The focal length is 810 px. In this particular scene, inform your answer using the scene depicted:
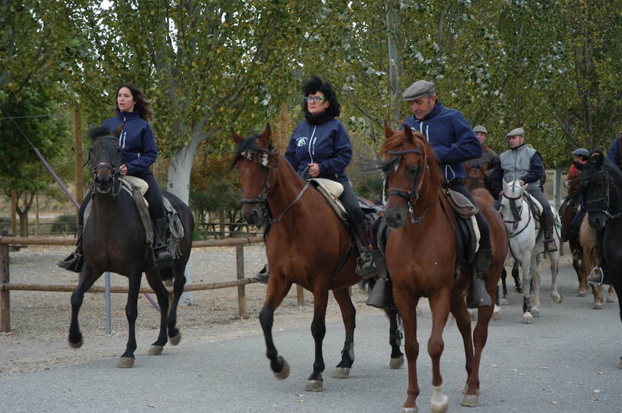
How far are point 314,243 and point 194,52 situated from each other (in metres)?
7.62

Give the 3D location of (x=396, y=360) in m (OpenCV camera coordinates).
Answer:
(0.93, 1.67, 8.77)

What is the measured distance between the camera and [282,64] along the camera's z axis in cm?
1505

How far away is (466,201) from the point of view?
7.13 meters

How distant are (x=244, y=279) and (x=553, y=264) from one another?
232 inches

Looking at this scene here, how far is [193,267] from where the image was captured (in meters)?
24.1

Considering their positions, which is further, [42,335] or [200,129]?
[200,129]

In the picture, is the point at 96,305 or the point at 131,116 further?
the point at 96,305

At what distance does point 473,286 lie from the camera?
7.12 meters

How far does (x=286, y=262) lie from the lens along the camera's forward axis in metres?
7.70

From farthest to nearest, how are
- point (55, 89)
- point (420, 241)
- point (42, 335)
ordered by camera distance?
1. point (55, 89)
2. point (42, 335)
3. point (420, 241)

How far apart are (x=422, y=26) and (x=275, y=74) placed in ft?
17.2

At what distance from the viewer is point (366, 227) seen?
8492mm

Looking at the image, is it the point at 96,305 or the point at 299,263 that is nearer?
the point at 299,263

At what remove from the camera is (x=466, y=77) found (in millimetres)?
18641

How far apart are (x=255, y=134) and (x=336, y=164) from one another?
137 cm

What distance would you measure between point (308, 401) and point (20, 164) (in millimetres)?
20005

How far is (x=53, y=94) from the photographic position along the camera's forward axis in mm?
15000

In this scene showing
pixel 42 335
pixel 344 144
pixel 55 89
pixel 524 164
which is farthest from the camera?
pixel 55 89

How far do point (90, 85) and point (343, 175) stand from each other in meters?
7.19

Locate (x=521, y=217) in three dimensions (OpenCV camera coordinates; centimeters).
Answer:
(352, 18, 1352)

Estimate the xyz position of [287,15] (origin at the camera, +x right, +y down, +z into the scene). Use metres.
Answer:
(-0.43, -3.48, 14.74)

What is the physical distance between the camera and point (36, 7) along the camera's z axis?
14.4 m
